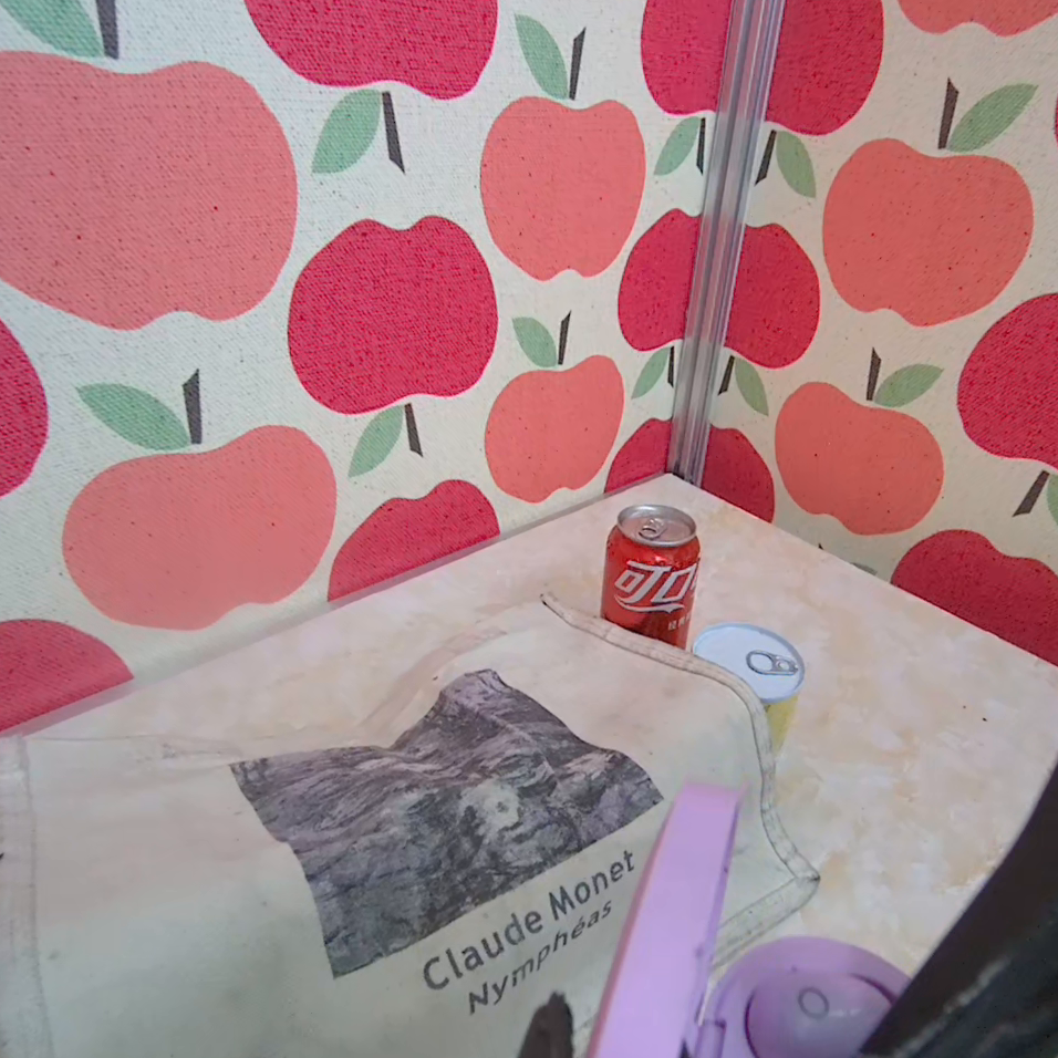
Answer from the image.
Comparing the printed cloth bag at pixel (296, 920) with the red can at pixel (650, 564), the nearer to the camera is the printed cloth bag.
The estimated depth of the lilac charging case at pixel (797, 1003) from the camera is 105 mm.
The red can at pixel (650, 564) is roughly 60 mm across.
